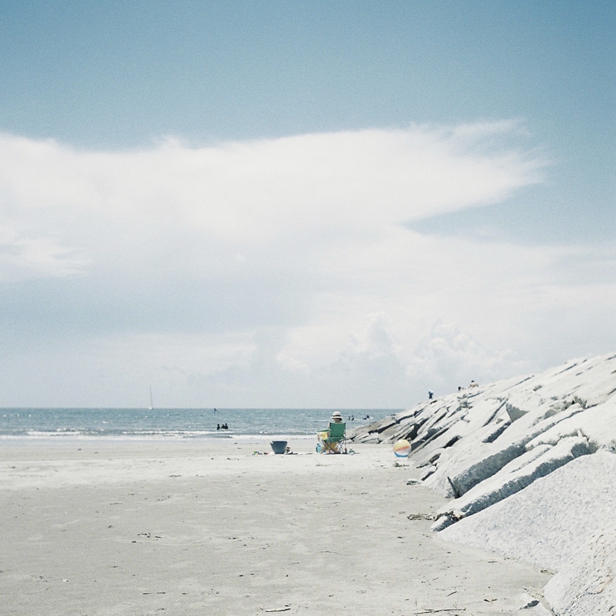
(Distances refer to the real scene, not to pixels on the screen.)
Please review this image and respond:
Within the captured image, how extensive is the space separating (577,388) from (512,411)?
1261 mm

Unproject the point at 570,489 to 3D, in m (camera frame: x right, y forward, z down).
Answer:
(2.34, 5.58, 1.62)

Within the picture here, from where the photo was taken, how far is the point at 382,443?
27203 millimetres

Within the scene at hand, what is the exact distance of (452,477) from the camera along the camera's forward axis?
8297 mm

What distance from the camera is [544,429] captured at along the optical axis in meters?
8.00

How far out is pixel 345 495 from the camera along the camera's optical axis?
31.4ft

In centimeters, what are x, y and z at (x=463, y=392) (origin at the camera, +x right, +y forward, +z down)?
(660, 2653, 359)

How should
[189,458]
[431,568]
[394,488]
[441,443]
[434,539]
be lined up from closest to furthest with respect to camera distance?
1. [431,568]
2. [434,539]
3. [394,488]
4. [441,443]
5. [189,458]

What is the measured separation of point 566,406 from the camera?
9.34 metres

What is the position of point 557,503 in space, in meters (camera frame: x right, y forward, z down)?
(2.20, 5.52, 1.73)

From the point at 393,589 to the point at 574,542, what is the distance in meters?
1.56

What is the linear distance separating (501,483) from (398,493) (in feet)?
11.2

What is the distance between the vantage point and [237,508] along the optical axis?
8.59 metres

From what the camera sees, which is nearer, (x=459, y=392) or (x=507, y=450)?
(x=507, y=450)

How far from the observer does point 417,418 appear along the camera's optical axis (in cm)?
2673

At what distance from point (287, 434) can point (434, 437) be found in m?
30.6

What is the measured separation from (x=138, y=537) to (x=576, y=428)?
16.2ft

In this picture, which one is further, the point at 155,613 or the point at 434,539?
the point at 434,539

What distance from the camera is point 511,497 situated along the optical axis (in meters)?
5.93

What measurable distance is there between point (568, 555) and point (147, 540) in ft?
13.6

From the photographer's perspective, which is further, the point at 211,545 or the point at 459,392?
the point at 459,392

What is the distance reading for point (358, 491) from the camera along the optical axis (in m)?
10.1

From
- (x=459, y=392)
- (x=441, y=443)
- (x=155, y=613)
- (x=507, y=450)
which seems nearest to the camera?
(x=155, y=613)
